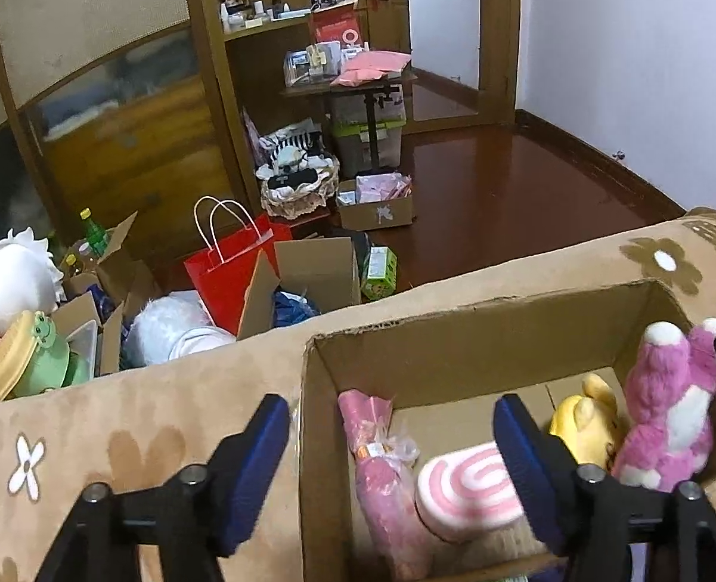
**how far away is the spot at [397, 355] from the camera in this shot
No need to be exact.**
Approximately 0.23 meters.

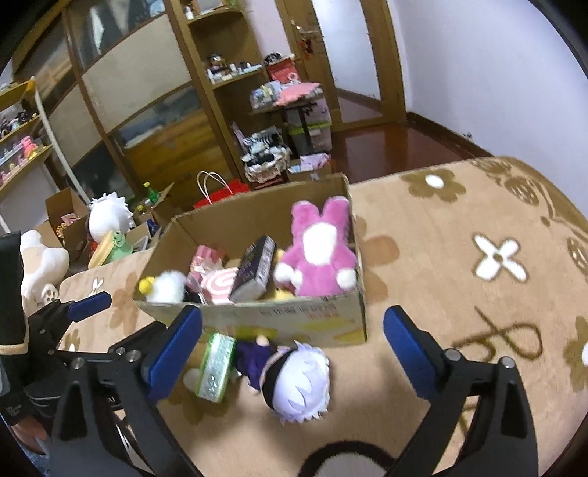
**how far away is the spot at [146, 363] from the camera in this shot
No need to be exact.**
Approximately 0.06 meters.

